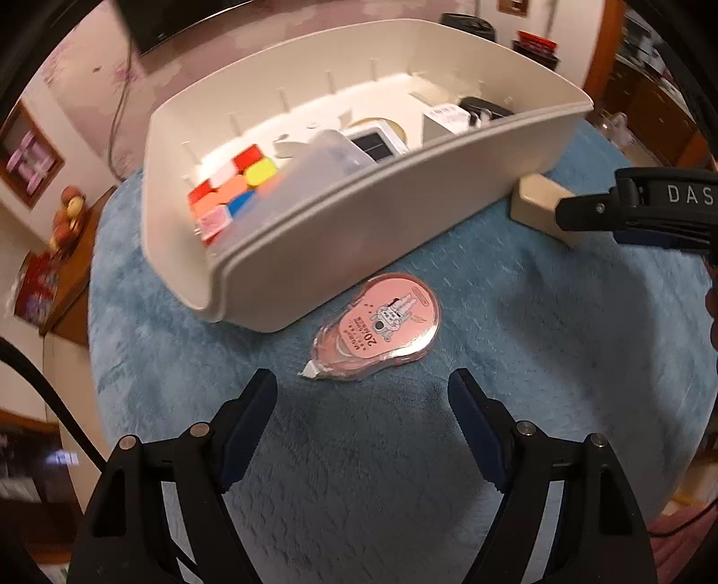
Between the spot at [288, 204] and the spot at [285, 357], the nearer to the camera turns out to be the spot at [288, 204].
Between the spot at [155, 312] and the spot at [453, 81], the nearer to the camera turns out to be the spot at [155, 312].
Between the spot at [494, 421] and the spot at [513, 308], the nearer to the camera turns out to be the spot at [494, 421].
